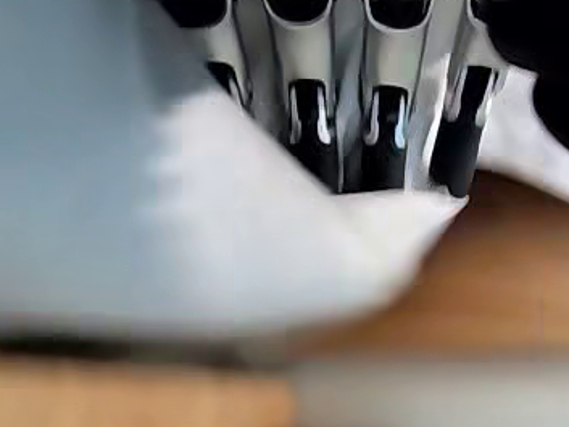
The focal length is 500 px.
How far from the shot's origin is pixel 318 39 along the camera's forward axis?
10.7cm

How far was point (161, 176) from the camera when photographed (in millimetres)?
151

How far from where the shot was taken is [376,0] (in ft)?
0.318

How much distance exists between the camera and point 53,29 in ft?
0.363

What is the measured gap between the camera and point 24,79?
0.115 m

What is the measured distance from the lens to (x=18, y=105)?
0.119 m

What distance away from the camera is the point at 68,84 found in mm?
122

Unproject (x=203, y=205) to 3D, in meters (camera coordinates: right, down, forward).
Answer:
(-0.023, -0.002, 0.153)

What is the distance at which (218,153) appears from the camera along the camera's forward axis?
13.0cm

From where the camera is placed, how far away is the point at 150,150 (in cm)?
13.9

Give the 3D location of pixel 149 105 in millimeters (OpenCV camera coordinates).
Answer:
(-32, -26, 126)

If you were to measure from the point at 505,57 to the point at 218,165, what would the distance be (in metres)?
0.089

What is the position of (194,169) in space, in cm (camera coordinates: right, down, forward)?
(-2.5, -1.2, 14.6)
